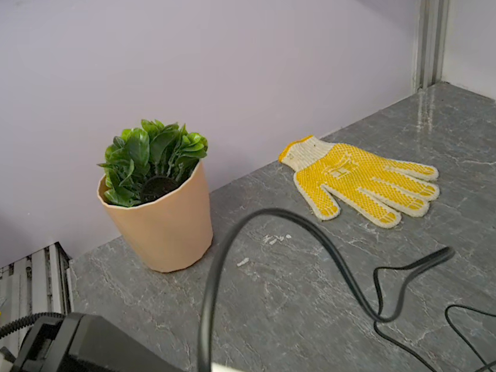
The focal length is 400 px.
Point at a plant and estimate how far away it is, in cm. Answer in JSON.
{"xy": [155, 153], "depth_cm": 46.8}
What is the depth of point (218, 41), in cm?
58.0
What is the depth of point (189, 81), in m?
0.592
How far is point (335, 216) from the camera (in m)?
0.524
